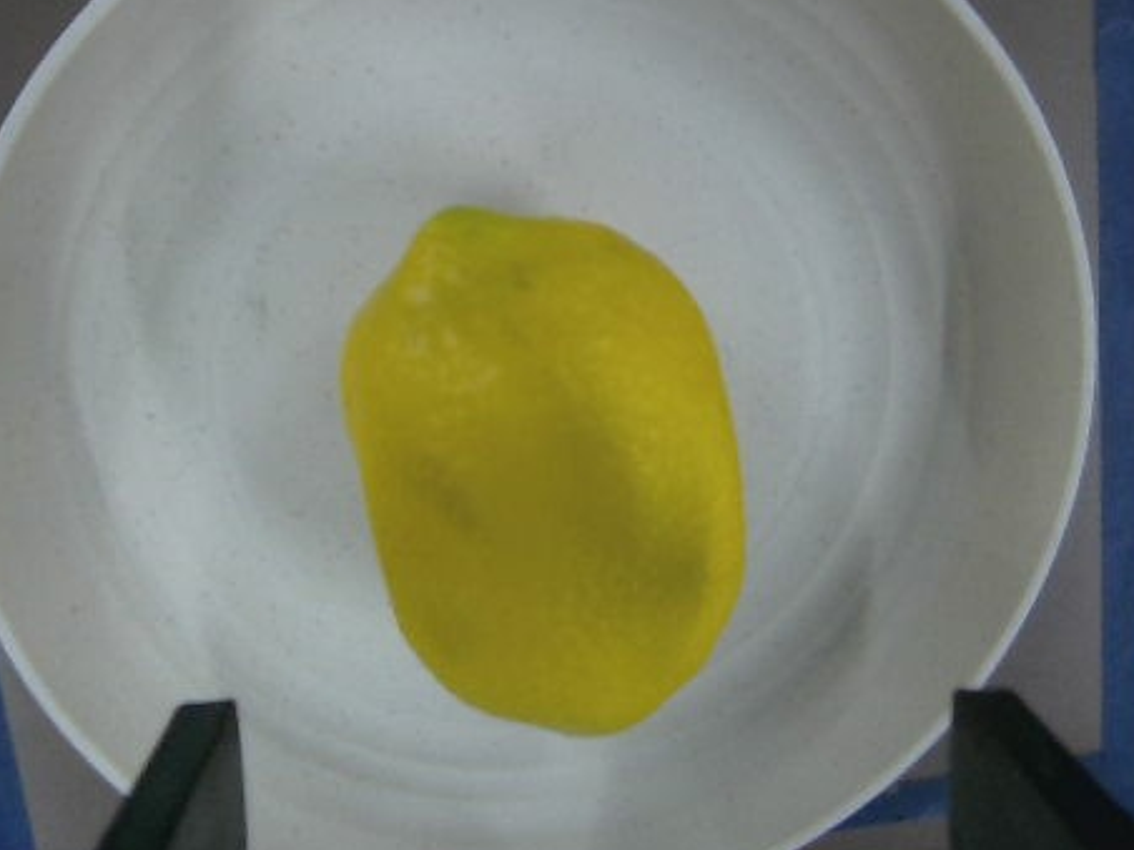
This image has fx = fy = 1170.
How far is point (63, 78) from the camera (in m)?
0.18
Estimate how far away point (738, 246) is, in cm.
22.0
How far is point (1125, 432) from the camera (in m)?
0.24
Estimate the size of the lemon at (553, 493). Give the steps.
Physical size ≈ 8.0 cm
Edge pixels: (498, 215), (601, 733)
Size in the image = √((601 - 498)² + (733 - 215)²) = 528 px
